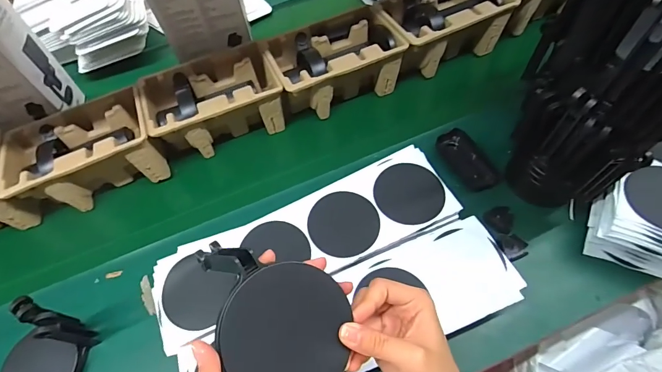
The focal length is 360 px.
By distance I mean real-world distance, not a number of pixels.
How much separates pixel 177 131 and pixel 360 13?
39.9 cm

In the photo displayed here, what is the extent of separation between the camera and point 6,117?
0.614 m

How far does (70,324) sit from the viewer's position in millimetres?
468

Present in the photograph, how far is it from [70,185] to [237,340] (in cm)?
47.2

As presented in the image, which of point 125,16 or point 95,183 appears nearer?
point 95,183

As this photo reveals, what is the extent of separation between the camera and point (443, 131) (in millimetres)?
594

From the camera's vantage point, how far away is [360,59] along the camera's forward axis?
60.1 cm

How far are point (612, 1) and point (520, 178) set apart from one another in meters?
0.254

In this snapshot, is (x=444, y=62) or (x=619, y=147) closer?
(x=619, y=147)

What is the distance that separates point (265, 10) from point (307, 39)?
298 millimetres

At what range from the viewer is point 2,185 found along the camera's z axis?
504 millimetres

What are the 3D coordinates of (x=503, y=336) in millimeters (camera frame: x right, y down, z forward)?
(219, 193, 464)

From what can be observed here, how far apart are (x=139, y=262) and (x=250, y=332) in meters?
0.374

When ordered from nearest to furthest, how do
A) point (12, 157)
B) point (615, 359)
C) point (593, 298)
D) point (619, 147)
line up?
point (619, 147) < point (593, 298) < point (12, 157) < point (615, 359)

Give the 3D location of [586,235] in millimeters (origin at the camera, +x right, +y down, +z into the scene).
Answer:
(354, 69, 512)

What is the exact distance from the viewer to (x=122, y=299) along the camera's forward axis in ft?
1.660

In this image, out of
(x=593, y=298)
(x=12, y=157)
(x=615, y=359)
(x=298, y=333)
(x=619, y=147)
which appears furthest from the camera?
(x=615, y=359)

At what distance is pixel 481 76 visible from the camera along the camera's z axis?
30.39 inches

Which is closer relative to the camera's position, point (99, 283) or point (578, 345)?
point (99, 283)

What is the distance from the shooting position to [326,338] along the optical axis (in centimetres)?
26.2

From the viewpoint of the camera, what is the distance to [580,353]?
725mm

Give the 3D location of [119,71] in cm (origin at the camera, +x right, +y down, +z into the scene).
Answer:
(-49.0, -26.5, 81.1)

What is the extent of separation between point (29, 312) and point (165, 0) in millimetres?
514
